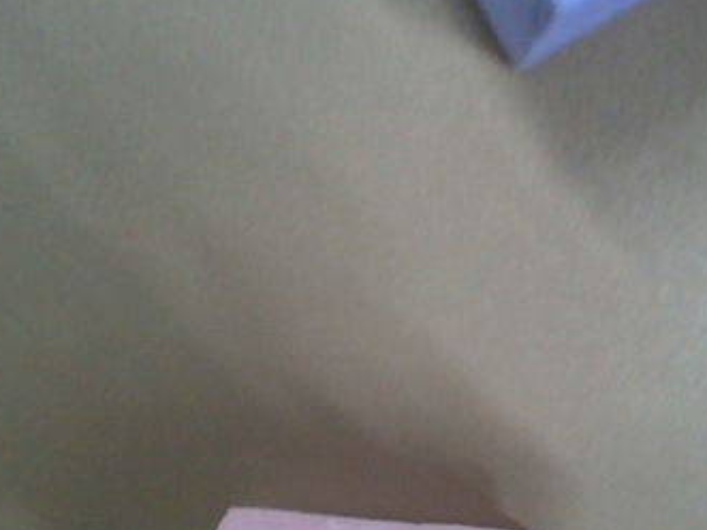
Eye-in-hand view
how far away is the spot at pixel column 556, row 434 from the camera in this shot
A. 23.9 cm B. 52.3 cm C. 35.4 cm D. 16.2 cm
D
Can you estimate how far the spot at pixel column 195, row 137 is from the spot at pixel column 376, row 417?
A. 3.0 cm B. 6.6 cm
B
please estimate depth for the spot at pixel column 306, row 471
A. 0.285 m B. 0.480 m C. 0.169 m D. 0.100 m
C
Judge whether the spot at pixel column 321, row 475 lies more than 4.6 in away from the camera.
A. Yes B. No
A
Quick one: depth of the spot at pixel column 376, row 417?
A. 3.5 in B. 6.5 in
B
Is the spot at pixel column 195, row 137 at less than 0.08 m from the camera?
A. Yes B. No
B
